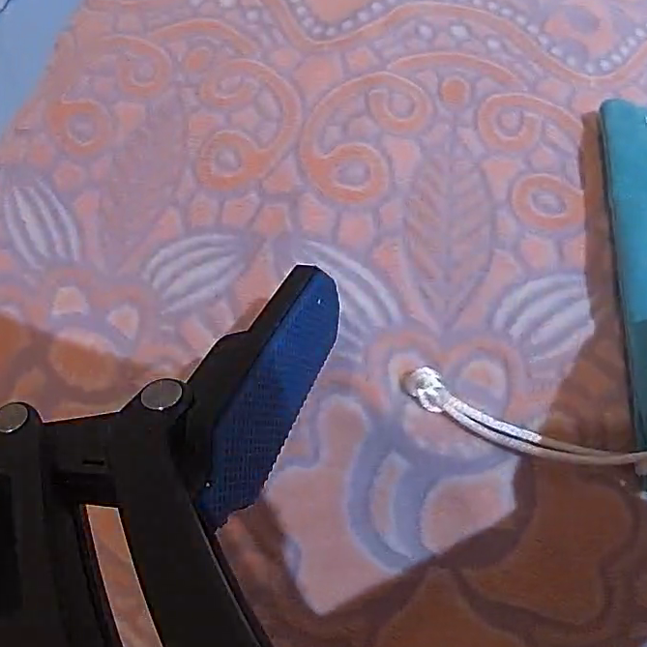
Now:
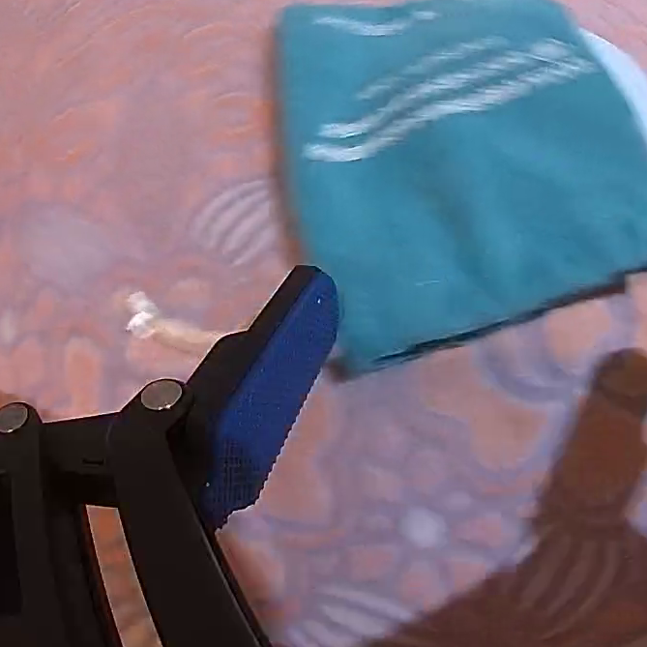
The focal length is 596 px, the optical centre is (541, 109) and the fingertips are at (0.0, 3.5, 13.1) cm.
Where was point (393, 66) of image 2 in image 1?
out of view
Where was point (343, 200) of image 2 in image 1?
out of view
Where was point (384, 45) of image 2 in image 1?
out of view
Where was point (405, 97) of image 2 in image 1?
out of view
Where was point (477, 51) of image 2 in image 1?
out of view
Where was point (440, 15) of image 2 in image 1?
out of view
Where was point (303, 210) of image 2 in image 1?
[635, 322]
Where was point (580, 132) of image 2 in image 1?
out of view
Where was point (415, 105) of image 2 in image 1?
out of view
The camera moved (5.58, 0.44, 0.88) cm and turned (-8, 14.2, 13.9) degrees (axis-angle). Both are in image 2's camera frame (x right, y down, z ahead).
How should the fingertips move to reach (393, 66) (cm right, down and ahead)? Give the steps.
In image 1: out of view, so can't triangulate
Depth by eye ≈ 16.6 cm
Right of the camera = (x - centre x) · depth / focal length = (393 - 541) · 16.6 / 596 = -4.1 cm
Down from the camera = (y - centre y) · depth / focal length = (66 - 109) · 16.6 / 596 = -1.2 cm
From the fingertips = (right, down, depth) - fingertips = (-4.1, -1.2, 16.6) - (0.0, 3.5, 13.1) = (-4.1, -4.7, 3.5) cm
Is that point where the fingertips would close? no
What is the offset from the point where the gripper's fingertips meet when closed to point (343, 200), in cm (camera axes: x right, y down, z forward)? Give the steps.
In image 1: out of view, so can't triangulate
Depth by eye ≈ 13.6 cm
Right of the camera ≈ -4.7 cm
Down from the camera ≈ 2.2 cm
From the fingertips = (right, down, depth) - fingertips = (-4.7, 2.2, 13.6) - (0.0, 3.5, 13.1) = (-4.7, -1.3, 0.5) cm
Is that point where the fingertips would close? maybe
